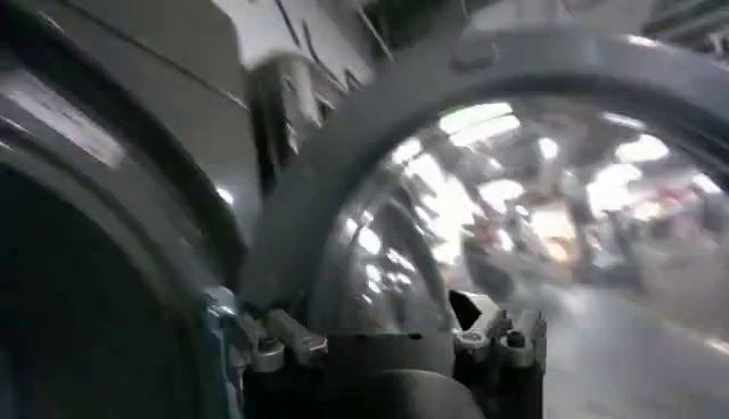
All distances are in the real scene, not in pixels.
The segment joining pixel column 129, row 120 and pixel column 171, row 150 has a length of 41 mm.
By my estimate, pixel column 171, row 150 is 346 mm from the camera.
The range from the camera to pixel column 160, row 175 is 332 mm.
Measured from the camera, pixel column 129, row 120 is 319 mm away.
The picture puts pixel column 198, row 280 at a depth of 333 mm.
